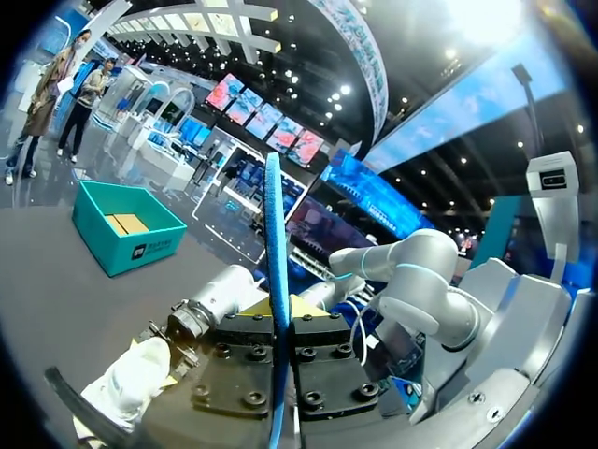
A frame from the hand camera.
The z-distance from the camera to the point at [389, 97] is 369.2 cm.
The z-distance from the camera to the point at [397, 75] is 290.4 cm.
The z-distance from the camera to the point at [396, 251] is 37.6 cm.
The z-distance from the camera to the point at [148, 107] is 368.6 cm.
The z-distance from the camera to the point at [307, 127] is 643.5 cm.
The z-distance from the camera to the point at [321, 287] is 58.1 cm.
